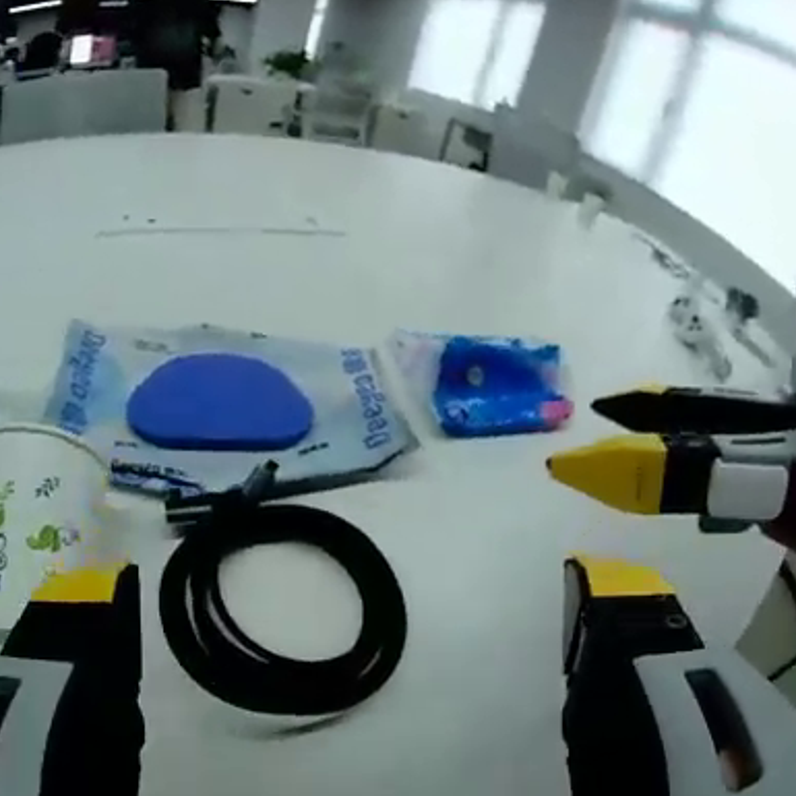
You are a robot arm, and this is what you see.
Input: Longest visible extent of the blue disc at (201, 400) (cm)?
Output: 10.9
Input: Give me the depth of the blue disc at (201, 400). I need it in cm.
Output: 25.1
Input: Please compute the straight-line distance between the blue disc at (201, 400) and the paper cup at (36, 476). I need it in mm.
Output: 124
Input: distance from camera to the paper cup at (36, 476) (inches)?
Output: 5.3
